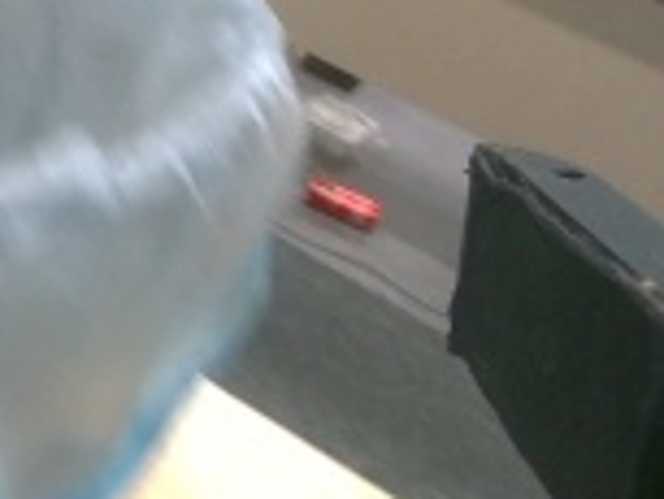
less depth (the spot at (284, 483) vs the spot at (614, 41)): The spot at (284, 483).
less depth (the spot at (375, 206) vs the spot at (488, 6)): The spot at (488, 6).
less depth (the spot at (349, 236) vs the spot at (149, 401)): The spot at (149, 401).
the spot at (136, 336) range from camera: 0.18 meters.
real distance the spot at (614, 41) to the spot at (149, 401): 1.36 meters.
